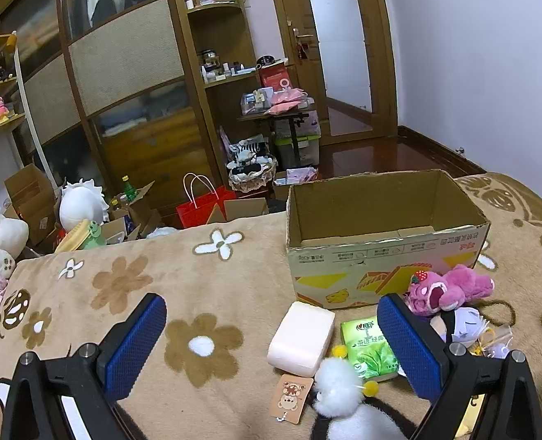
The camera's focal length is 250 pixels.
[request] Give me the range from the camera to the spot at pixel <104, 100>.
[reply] approx. 41.4 inches
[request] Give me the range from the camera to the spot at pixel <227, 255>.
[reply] approx. 17.0 inches
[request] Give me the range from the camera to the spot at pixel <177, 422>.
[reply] approx. 7.9 inches
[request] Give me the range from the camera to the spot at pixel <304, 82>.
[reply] approx. 66.2 inches
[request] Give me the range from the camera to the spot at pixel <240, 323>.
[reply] approx. 12.2 inches
